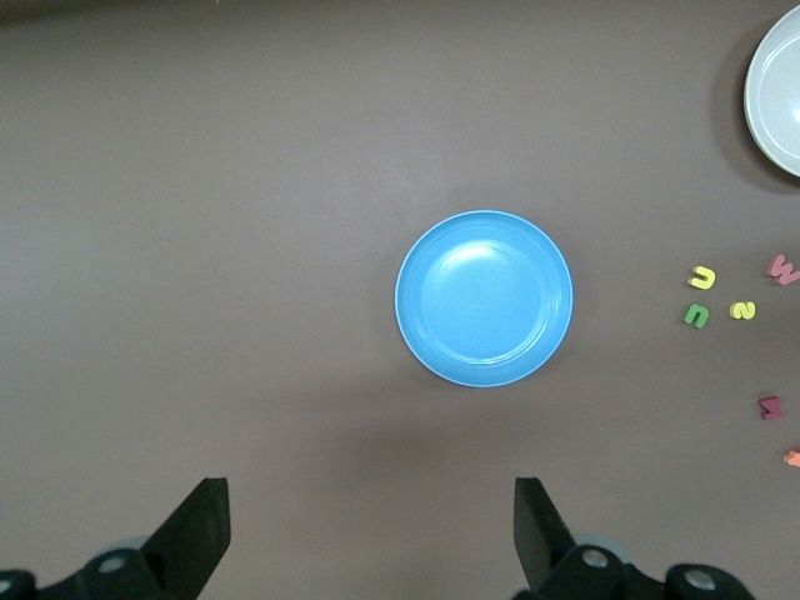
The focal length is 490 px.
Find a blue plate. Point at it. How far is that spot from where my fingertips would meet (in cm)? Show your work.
Where the fingertips would meet: at (373, 488), depth ≈ 16.4 cm
Blue plate: at (484, 284), depth ≈ 55.4 cm
Ahead = object depth − fingertip depth = 55.4 − 16.4 = 39.0 cm
Right of the fingertips ≈ 10.2 cm
Down from the fingertips ≈ -8.6 cm
Distance = √(ahead² + right² + down²) = √(39.0² + 10.2² + (-8.6)²) = 41.2 cm
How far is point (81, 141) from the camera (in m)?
0.555
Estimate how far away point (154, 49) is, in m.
0.546
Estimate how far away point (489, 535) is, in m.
0.582
